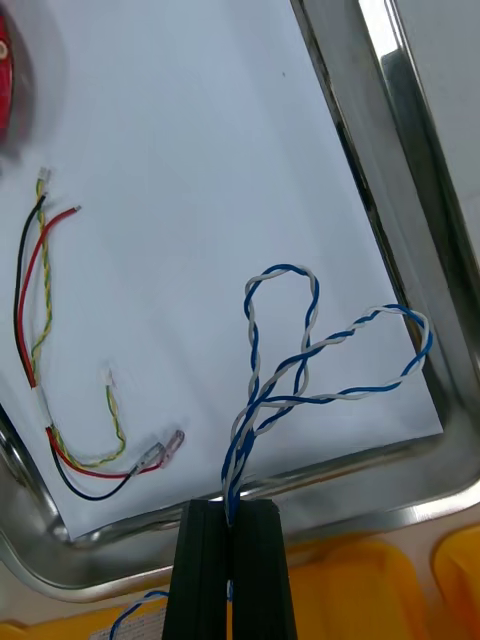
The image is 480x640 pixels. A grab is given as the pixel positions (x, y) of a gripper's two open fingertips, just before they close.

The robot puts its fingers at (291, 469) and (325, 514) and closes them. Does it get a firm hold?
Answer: No

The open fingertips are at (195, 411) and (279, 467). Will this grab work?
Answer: Yes

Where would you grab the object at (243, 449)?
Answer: [[189, 459], [304, 440]]

